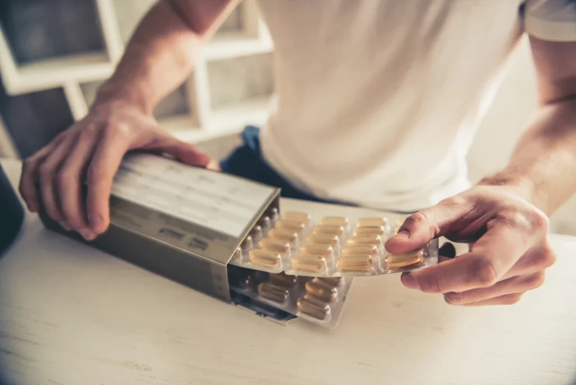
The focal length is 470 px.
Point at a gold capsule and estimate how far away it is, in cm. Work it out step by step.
Position in the image: (404, 259)
Edges: (386, 262), (423, 256)
Apparent size = sqrt((423 - 386)^2 + (262 - 256)^2) = 37 px
True size ≈ 2.0 cm
Depth = focal length * true size / apparent size = 470 * 2.0 / 37 = 25.4 cm
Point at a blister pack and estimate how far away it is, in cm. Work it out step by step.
Position in the image: (327, 247)
Edges: (242, 244), (437, 253)
Apparent size = sqrt((437 - 242)^2 + (253 - 244)^2) = 195 px
True size ≈ 11.4 cm
Depth = focal length * true size / apparent size = 470 * 11.4 / 195 = 27.5 cm
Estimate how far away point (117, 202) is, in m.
0.30
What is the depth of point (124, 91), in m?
0.38
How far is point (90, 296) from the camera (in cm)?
29.3
